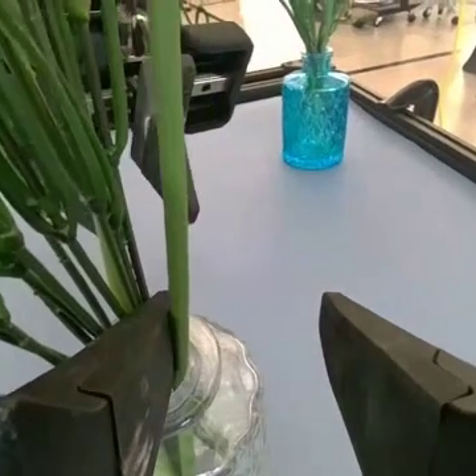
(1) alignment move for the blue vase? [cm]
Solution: 8.3 cm to the right, 4.9 cm up
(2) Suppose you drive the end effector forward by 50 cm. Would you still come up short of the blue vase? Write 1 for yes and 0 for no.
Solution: 0
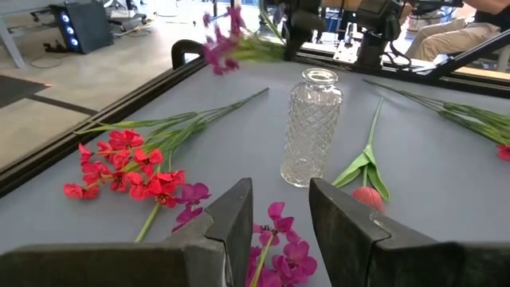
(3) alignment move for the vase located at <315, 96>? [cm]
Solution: 4.6 cm to the right, 1.5 cm up
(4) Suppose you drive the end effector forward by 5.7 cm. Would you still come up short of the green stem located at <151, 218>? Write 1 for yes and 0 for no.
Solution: 1
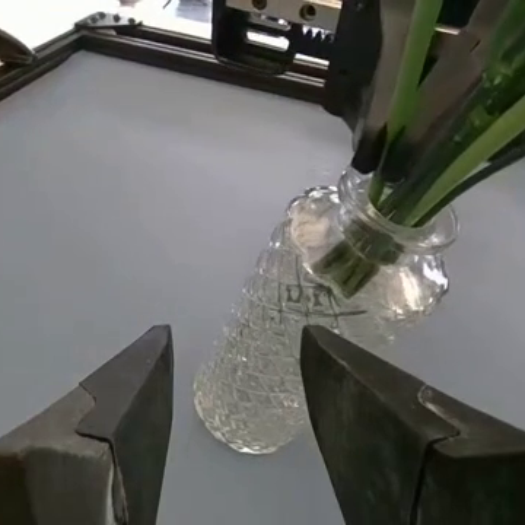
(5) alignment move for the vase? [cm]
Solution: 3.7 cm to the right, 2.1 cm up
